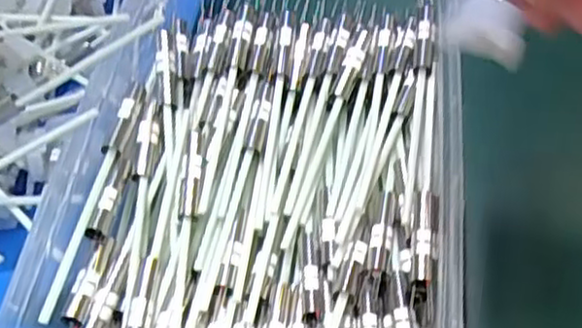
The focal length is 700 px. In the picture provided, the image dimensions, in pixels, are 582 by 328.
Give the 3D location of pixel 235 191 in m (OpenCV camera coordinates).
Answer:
(-0.017, 0.009, 0.221)

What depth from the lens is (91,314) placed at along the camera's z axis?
0.200 meters

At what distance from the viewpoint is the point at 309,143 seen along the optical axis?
0.762 feet

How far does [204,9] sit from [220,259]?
108mm

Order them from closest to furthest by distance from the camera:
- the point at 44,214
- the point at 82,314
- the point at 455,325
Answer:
the point at 455,325, the point at 82,314, the point at 44,214

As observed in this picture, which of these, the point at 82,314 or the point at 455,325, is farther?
the point at 82,314

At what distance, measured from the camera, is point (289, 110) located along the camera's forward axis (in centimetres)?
24.0

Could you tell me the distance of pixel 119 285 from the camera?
20.6 centimetres

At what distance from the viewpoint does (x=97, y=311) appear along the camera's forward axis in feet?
0.658

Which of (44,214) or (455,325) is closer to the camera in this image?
(455,325)

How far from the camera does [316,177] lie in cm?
22.1

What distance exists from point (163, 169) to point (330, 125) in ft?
0.181

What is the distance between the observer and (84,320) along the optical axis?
0.650 feet

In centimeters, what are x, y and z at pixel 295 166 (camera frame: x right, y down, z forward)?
(0.2, 0.1, 22.5)

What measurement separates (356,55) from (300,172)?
0.046 metres

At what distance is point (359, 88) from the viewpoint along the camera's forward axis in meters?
0.240

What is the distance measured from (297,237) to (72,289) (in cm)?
6.3

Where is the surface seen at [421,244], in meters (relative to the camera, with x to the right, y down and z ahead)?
(0.035, 0.022, 0.186)

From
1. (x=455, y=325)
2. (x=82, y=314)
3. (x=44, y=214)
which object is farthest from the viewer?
(x=44, y=214)

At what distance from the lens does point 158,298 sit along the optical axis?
20.1cm

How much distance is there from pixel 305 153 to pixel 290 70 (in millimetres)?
32
